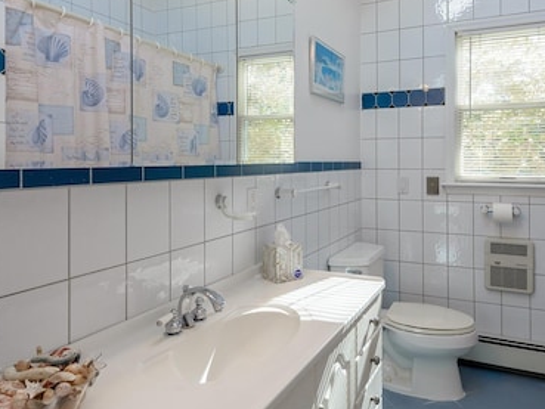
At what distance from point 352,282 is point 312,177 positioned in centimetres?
67

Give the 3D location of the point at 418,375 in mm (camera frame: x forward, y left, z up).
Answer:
(2246, -792, -907)

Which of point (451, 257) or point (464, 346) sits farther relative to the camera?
point (451, 257)

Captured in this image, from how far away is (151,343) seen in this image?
3.56ft

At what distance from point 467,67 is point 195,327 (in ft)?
7.15

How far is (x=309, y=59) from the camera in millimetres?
2009

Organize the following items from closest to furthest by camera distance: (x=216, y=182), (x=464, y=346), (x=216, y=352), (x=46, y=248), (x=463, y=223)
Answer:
(x=46, y=248)
(x=216, y=352)
(x=216, y=182)
(x=464, y=346)
(x=463, y=223)

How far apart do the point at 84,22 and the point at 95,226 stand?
48 centimetres

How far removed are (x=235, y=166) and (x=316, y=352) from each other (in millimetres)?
736

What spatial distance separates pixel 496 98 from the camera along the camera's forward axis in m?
2.32

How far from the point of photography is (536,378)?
2.33m

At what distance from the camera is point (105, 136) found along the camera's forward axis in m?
1.08

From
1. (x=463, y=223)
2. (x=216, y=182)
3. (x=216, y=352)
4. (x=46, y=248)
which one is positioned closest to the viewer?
(x=46, y=248)

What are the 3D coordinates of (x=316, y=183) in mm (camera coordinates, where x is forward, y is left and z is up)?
(2122, -236, 111)

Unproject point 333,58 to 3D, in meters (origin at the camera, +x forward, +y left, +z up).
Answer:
(2.24, -0.34, 0.82)

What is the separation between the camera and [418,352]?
216cm

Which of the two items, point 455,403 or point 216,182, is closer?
point 216,182

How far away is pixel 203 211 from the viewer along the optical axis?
137 centimetres

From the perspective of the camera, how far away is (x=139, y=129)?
46.4 inches

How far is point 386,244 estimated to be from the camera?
2710mm

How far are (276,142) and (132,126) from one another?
74 centimetres

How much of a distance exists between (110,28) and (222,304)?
803 millimetres

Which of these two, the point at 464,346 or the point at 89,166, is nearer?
the point at 89,166
